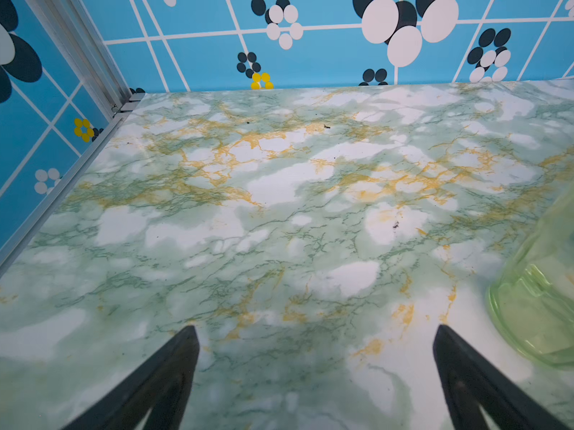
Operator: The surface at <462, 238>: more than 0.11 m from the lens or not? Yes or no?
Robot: Yes
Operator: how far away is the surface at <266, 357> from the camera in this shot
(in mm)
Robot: 161
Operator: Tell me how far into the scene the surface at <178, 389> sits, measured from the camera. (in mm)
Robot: 92
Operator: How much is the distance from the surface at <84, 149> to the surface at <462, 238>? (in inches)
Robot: 19.7
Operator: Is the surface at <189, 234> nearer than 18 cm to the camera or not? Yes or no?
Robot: No
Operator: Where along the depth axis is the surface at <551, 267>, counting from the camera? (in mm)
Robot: 110
